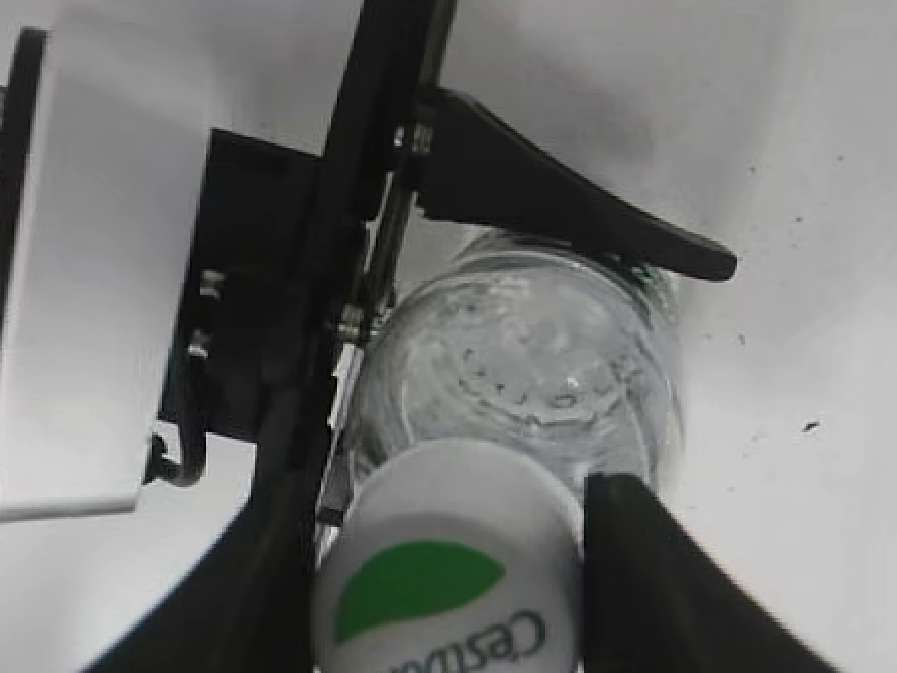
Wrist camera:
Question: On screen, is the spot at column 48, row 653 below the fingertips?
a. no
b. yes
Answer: b.

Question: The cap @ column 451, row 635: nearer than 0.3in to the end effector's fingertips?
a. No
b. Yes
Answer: a.

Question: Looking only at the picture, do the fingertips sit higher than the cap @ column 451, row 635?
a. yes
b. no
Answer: a.

